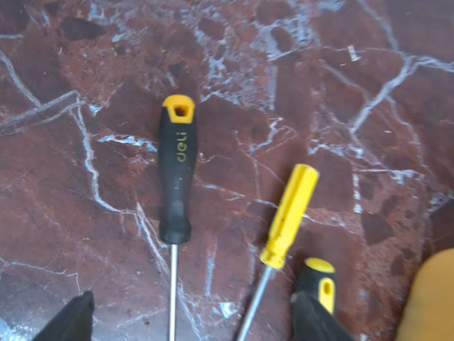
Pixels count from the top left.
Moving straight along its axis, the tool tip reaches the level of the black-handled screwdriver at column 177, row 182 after 8.6 cm.
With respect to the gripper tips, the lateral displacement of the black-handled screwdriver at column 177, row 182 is 0.9 cm to the left.
